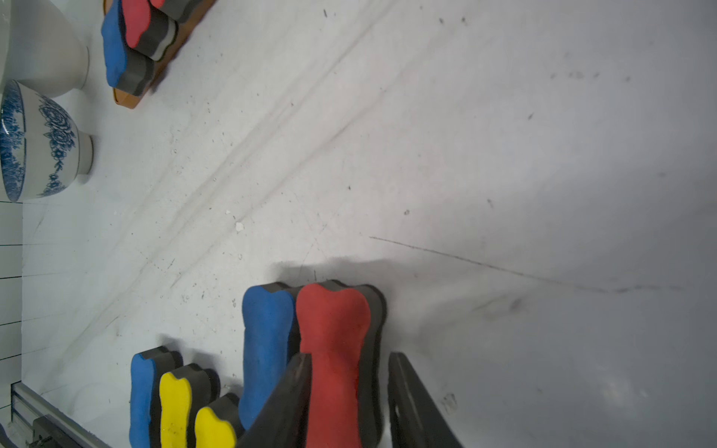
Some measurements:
Which direction and how far sideways to align the fingertips with the blue eraser at (270, 301) in cm? A rough figure will do. Tell me briefly. Just about 4 cm left.
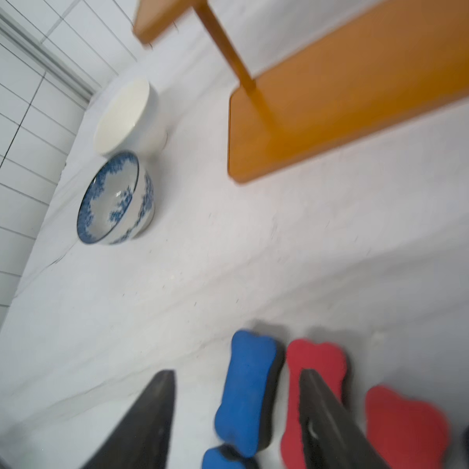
Which direction and how far sideways to align the fingertips with the white bowl at (125, 217) in cm? A rough figure will do. Tell me briefly. Just about 13 cm left.
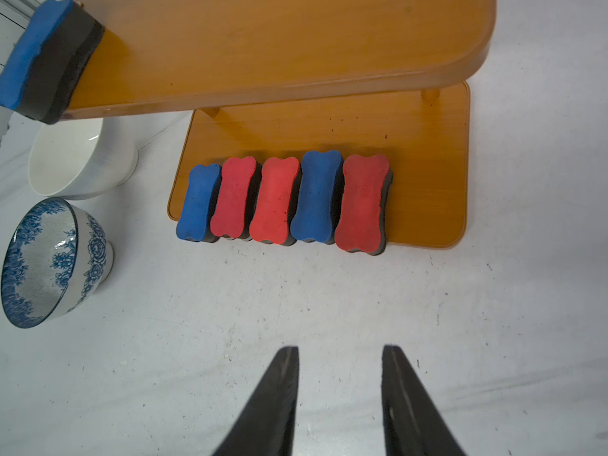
Which direction and how far sideways to align the fingertips with the white bowl at (98, 169) in cm? A rough figure will do. Tell me briefly. Just about 26 cm left.
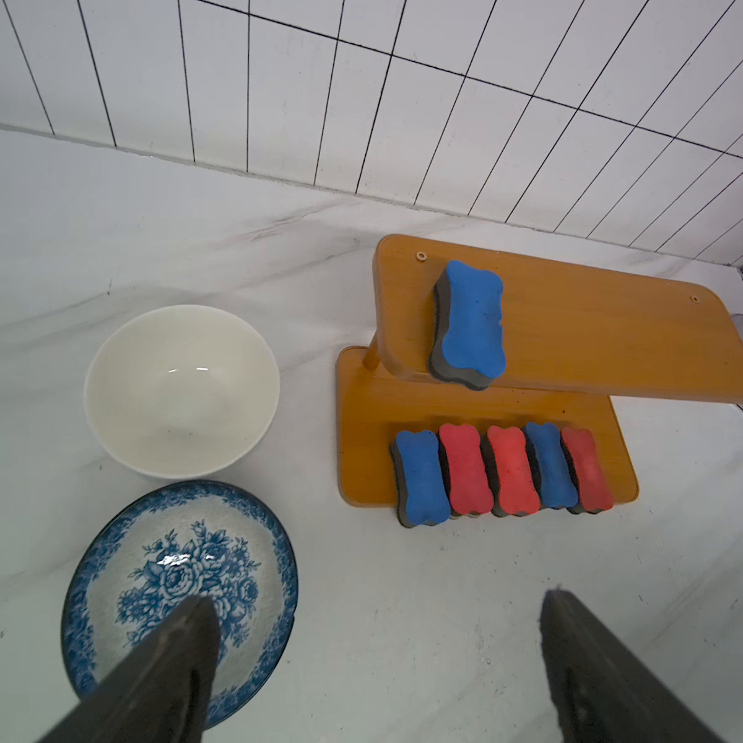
Which direction and how far sideways to align the fingertips with the white bowl at (182, 378) in cm? A rough figure will do. Tell me briefly. Just about 14 cm left.
